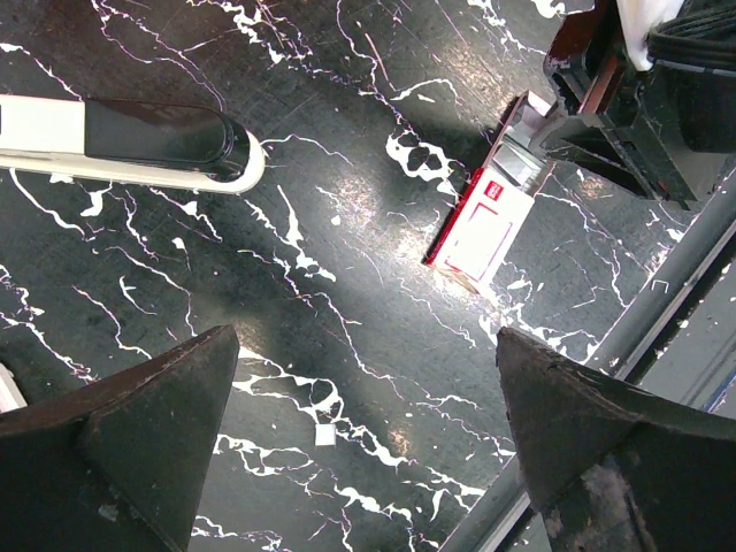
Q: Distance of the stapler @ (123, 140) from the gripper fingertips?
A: Close to 139 mm.
